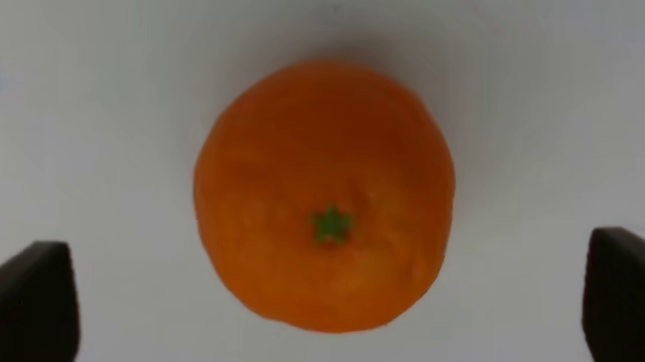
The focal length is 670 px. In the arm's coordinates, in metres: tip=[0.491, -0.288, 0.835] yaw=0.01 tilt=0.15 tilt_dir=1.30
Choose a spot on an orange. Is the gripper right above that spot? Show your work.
Orange: pixel (324, 172)
Where the gripper would land: (316, 180)
Gap right in the image ≈ 0.002 m
Gap up in the image ≈ 0.001 m
Image right, in the arm's axes = (cos(yaw), sin(yaw)) = (cos(0.01), sin(0.01)) = (1.000, 0.010)
Image up, in the arm's axes = (-sin(yaw), cos(yaw)) = (-0.010, 1.000)
Move = gap right × image right + gap up × image up = 0.002 × (1.000, 0.010) + 0.001 × (-0.010, 1.000) = (0.002, 0.001) m
Goal = tip + move = (0.491, -0.288) + (0.002, 0.001) = (0.493, -0.287) m
Length of the move = √(0.002² + 0.001²) = 0.002 m
Lined up (within 0.02 m)? 0.002 < 0.02, so yes
